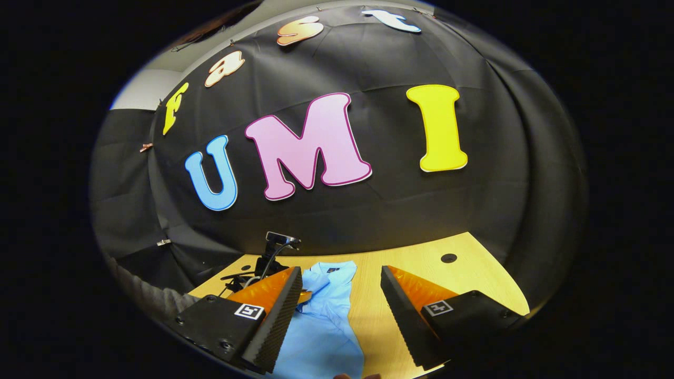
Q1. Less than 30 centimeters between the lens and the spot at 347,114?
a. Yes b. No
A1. b.

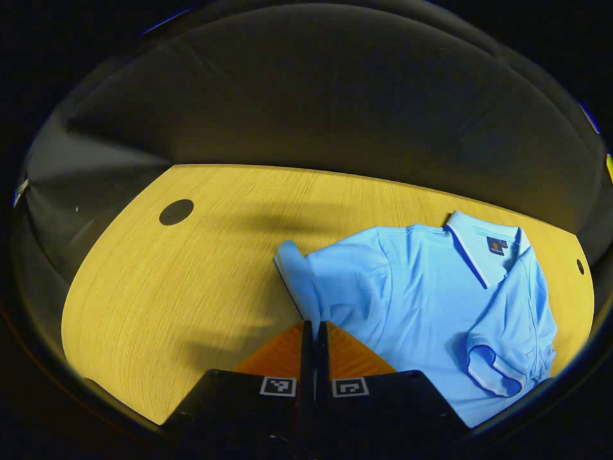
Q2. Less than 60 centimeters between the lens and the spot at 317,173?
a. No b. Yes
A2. b.

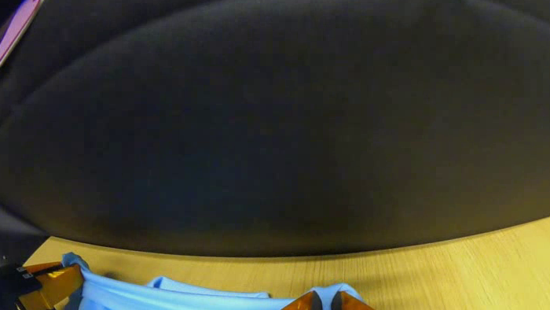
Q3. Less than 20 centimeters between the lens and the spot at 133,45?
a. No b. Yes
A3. b.

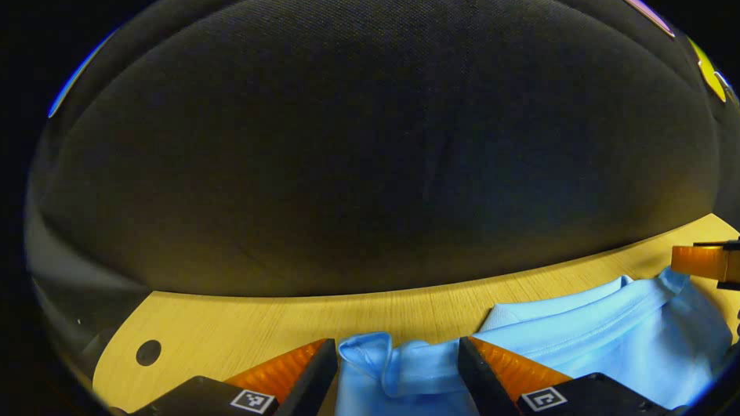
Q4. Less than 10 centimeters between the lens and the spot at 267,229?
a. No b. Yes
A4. a.

